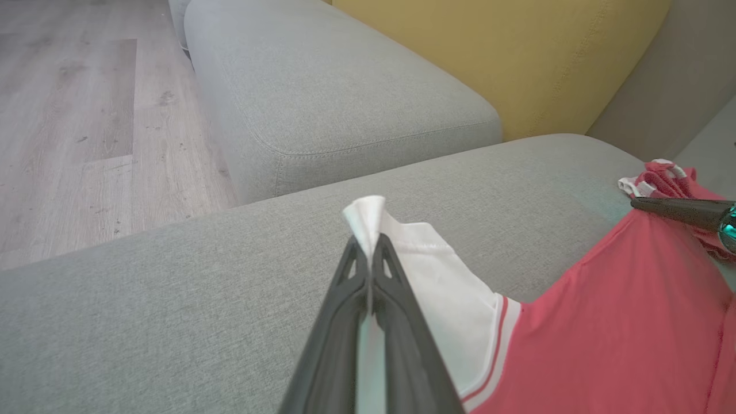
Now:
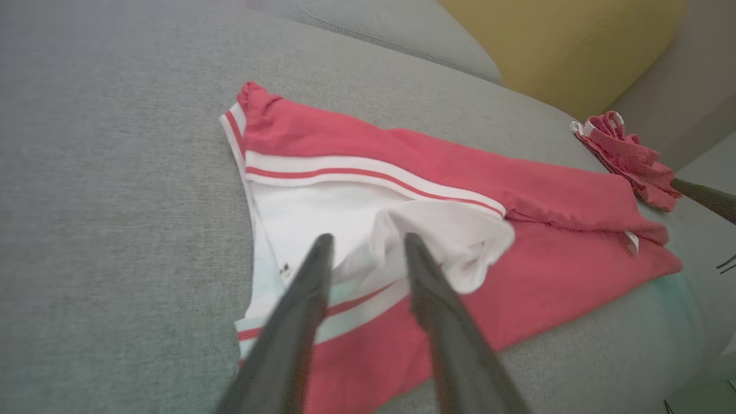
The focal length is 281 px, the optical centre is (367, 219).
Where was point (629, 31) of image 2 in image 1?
[626, 25]
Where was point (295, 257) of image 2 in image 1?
out of view
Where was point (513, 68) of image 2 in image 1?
[503, 95]
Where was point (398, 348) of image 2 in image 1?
out of view
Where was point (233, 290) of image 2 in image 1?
out of view
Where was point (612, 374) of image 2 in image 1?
out of view
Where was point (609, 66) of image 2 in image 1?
[610, 65]
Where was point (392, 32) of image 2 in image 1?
[376, 128]
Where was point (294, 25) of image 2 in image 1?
[293, 248]
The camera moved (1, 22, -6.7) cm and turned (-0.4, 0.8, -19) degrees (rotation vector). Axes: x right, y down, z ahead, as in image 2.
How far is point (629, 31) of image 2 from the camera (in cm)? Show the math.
In image 1: (626, 25)
Lens distortion: too large to triangulate
Depth by eye ≈ 58.6 cm
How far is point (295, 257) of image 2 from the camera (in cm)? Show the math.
In image 1: out of view, so can't triangulate
Depth by eye ≈ 13.7 cm
